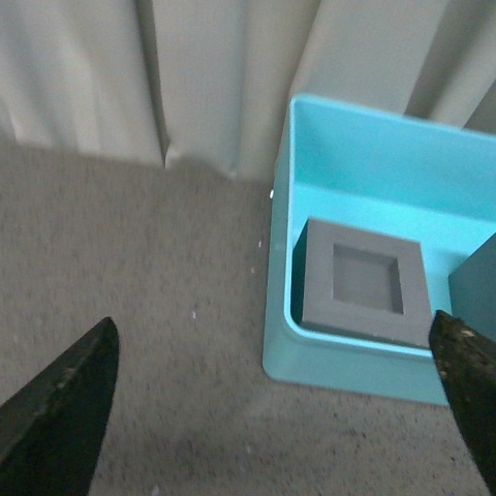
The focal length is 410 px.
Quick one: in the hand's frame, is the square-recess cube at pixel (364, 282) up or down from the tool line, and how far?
down 0.103m
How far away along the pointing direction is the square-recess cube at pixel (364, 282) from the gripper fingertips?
0.173m
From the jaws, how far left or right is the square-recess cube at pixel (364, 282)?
right 0.090m
